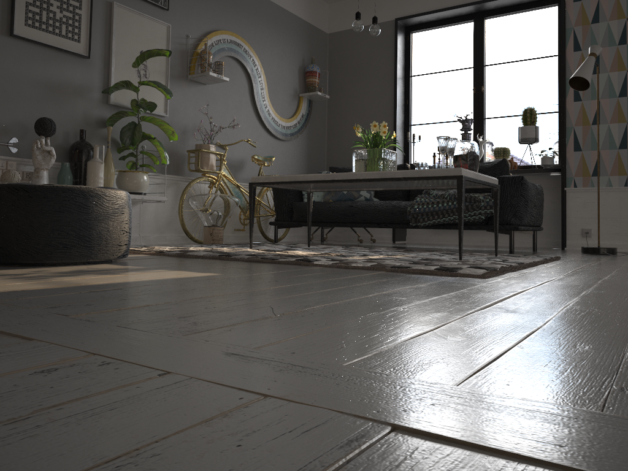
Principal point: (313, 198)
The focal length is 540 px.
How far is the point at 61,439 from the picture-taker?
1.58ft

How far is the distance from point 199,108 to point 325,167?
7.29 feet

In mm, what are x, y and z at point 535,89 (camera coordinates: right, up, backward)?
(14295, 7001, -34987)

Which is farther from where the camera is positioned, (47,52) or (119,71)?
(119,71)

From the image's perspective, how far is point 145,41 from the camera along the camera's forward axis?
4.46m

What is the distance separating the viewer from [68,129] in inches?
154

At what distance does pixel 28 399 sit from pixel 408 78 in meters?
6.28

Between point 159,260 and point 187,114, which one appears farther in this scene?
point 187,114

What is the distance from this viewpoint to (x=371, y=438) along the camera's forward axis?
1.62 ft

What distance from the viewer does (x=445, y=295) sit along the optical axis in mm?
1529

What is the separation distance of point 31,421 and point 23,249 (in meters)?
1.90

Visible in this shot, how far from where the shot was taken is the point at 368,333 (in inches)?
38.1

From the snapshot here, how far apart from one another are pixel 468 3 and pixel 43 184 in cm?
495

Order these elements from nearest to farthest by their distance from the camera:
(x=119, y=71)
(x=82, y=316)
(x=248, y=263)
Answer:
(x=82, y=316) → (x=248, y=263) → (x=119, y=71)

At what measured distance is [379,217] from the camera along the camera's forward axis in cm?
446

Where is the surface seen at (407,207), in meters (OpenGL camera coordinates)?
(0.76, -0.07, -4.38)

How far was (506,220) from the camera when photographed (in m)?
3.96

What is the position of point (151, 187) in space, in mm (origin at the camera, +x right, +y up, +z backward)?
(-1357, 92, -4523)

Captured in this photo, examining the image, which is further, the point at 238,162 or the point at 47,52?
the point at 238,162

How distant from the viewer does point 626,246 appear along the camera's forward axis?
4.96 meters

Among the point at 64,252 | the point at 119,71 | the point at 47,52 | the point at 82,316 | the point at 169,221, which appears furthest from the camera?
the point at 169,221

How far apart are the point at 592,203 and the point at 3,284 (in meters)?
5.02

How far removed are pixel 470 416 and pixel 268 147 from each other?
5.40 meters
